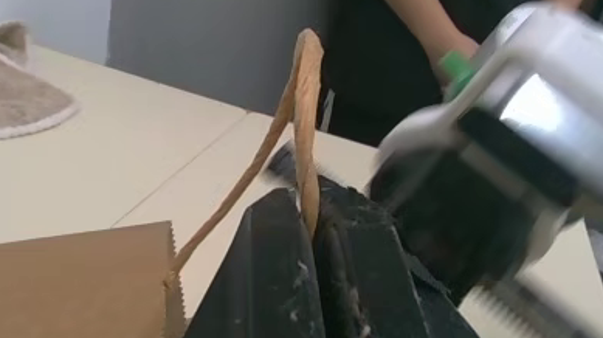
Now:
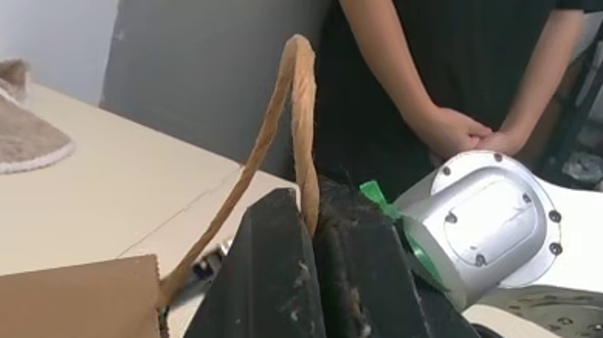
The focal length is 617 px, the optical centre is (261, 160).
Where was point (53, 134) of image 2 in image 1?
[56, 95]
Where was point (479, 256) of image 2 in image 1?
moved
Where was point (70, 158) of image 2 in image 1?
[75, 118]
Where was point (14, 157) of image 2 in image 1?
[18, 121]
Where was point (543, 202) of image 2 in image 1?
moved
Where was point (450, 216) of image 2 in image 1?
moved
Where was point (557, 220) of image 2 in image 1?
moved
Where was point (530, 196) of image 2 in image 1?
moved
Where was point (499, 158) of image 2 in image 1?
moved
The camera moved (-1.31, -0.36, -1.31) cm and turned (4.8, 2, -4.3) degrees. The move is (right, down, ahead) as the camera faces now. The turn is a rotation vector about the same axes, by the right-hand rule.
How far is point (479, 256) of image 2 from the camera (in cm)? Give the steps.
Same point in image 1: it moved, so can't triangulate
Depth by eye ≈ 24.2 cm
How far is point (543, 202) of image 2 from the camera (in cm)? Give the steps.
Same point in image 1: it moved, so can't triangulate
Depth by eye ≈ 26.0 cm
